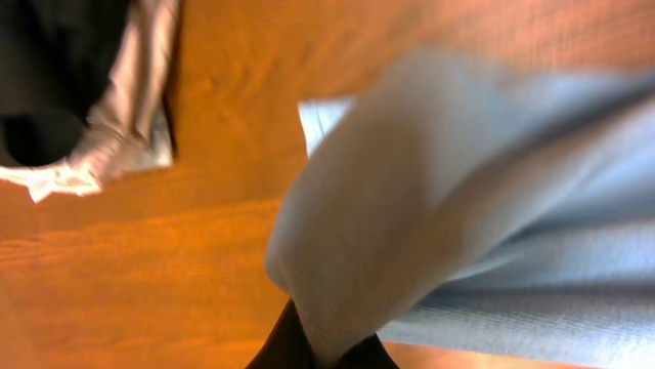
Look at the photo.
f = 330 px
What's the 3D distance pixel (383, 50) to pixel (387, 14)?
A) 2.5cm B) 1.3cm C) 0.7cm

A

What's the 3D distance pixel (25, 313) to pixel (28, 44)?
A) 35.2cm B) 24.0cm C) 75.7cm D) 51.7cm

D

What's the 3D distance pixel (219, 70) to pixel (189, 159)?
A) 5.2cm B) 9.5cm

B

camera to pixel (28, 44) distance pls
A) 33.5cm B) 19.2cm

B

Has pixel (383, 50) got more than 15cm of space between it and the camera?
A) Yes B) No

A

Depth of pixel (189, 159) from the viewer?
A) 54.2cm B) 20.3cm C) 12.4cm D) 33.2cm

D

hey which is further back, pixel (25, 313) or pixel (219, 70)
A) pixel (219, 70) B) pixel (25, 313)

B

